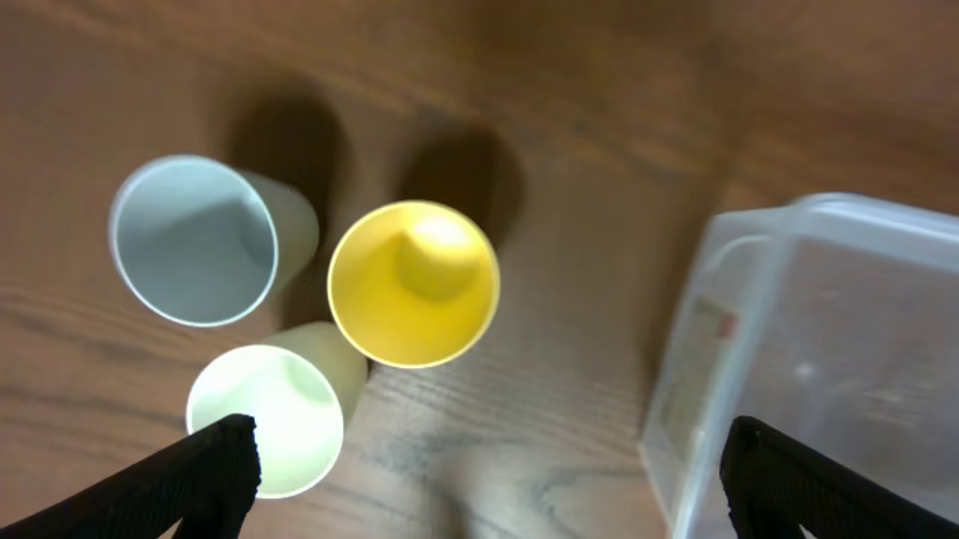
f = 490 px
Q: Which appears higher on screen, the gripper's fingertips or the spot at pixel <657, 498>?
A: the gripper's fingertips
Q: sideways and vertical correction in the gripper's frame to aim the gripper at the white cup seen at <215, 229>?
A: left by 15.6 centimeters, down by 3.0 centimeters
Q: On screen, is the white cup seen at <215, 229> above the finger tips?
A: yes
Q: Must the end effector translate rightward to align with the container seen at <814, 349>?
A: yes
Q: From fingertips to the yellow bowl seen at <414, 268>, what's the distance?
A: 21.3 centimeters
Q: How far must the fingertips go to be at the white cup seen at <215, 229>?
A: 25.1 centimeters
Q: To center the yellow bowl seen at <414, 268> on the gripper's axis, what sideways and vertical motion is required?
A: left by 4.2 centimeters, down by 5.8 centimeters
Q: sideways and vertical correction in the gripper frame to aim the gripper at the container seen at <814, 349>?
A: right by 20.9 centimeters, down by 10.5 centimeters
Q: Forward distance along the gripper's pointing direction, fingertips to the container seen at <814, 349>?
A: 18.0 centimeters
